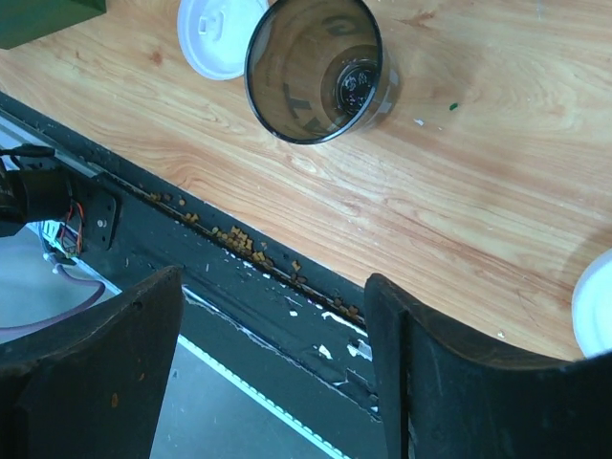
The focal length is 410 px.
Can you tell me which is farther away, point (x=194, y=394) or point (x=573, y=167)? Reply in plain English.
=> point (x=194, y=394)
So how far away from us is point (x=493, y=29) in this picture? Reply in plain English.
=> Its depth is about 27.3 cm.
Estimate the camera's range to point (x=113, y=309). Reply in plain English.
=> About 10.1 cm from the camera.
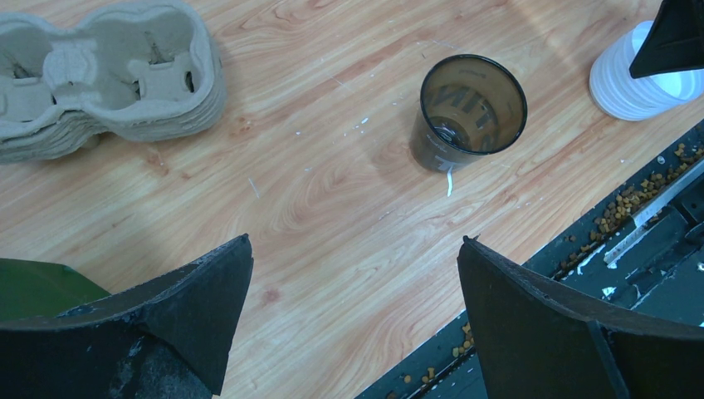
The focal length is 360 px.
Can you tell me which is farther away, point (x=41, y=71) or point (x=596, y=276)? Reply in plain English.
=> point (x=596, y=276)
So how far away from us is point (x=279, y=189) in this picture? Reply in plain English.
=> Its depth is about 35.0 cm.
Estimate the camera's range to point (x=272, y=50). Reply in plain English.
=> About 38.5 cm from the camera.
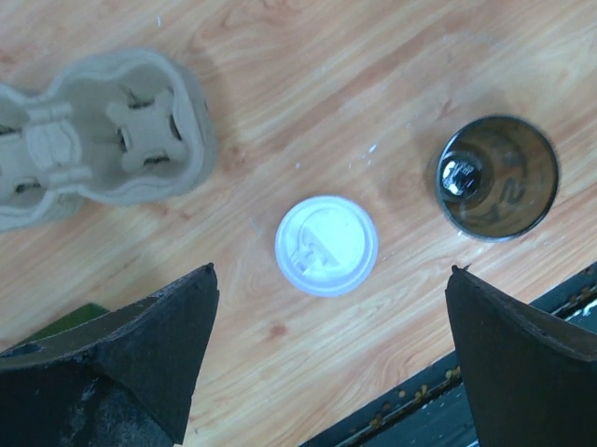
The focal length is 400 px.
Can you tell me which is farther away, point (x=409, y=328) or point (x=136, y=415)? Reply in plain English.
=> point (x=409, y=328)
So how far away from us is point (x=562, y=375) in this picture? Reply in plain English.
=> Its depth is about 7.0 cm.
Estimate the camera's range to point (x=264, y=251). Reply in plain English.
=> About 38.8 cm from the camera.
